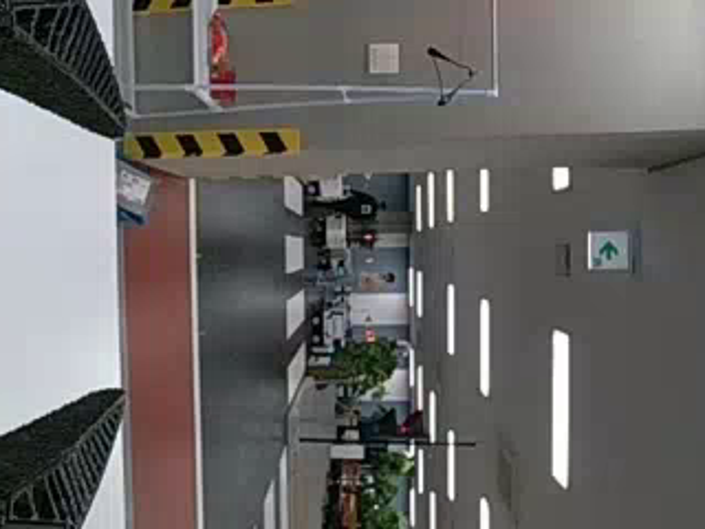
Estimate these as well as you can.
estimated depth of the spot at pixel x=358, y=38:
2.00 m
more distant: the spot at pixel x=631, y=258 or the spot at pixel x=540, y=450:
the spot at pixel x=540, y=450
distance the spot at pixel x=358, y=38 to the spot at pixel x=142, y=457:
2.22 m
camera-to-spot at pixel x=648, y=296 distance:
2.83 m
